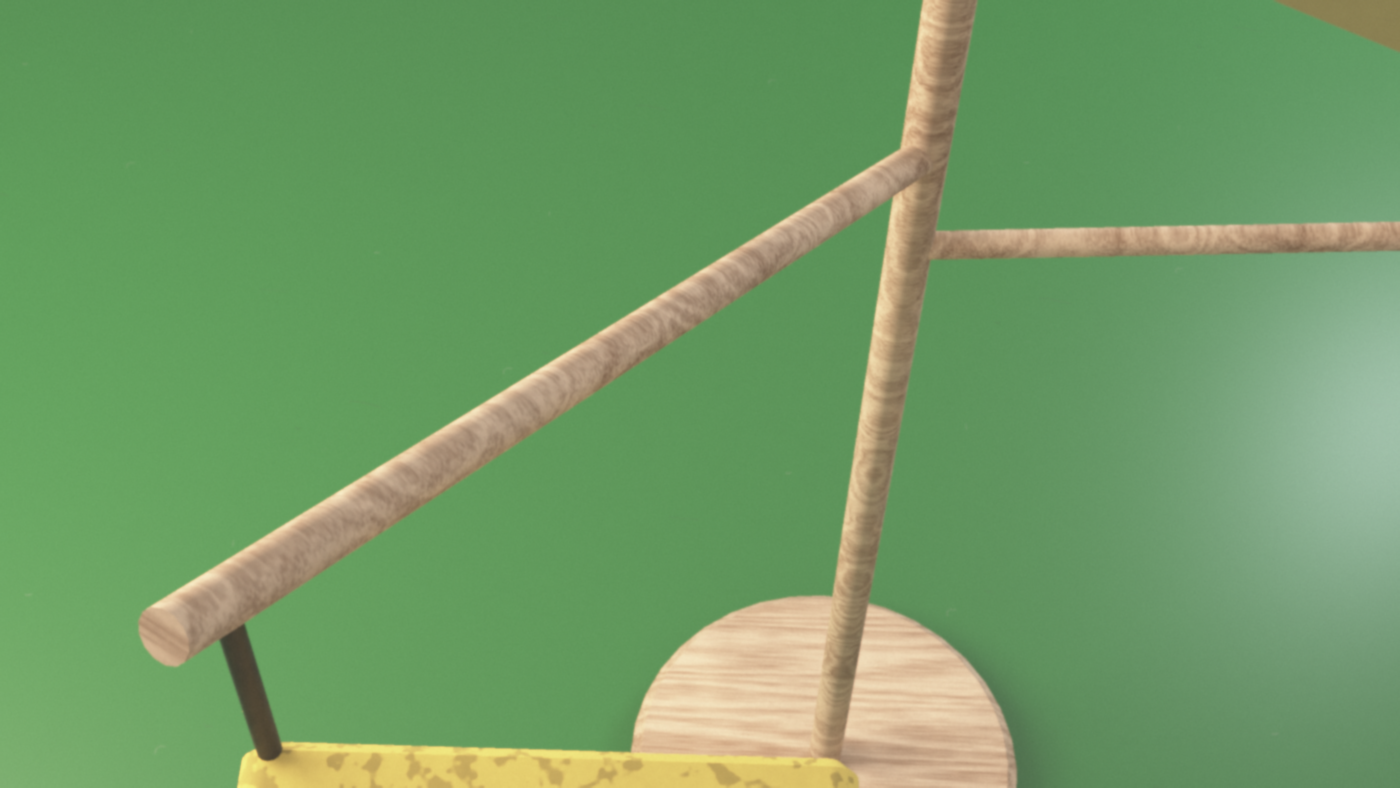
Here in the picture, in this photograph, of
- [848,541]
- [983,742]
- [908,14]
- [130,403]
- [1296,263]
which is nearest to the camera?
[848,541]

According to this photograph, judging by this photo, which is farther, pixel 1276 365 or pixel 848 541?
pixel 1276 365

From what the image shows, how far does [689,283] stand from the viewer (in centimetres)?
29.0

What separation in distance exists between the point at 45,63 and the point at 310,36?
101mm

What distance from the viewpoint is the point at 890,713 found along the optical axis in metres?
0.574

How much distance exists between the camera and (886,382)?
418 mm

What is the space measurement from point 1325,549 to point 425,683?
0.952ft

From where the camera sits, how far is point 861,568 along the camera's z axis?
0.477 m

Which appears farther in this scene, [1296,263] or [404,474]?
[1296,263]

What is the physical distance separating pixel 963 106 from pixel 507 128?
0.573 feet

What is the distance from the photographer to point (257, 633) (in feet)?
1.971

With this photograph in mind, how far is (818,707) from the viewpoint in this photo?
53.8cm

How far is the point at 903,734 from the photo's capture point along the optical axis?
1.870 feet

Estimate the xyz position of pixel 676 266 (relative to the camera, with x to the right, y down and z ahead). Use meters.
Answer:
(-0.008, -0.045, 0.697)

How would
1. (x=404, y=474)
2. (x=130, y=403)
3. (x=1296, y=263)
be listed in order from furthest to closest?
(x=1296, y=263) > (x=130, y=403) > (x=404, y=474)

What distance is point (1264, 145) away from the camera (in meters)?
0.742

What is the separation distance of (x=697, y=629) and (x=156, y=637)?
41.3 cm

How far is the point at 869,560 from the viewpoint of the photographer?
1.558 ft

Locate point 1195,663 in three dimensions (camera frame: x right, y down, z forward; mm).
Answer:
(153, 83, 603)

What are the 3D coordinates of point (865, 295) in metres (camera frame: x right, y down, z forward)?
(0.059, -0.035, 0.691)

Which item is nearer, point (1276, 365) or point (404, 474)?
point (404, 474)

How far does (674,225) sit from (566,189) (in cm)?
4.3

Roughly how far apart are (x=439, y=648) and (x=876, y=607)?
13.5cm
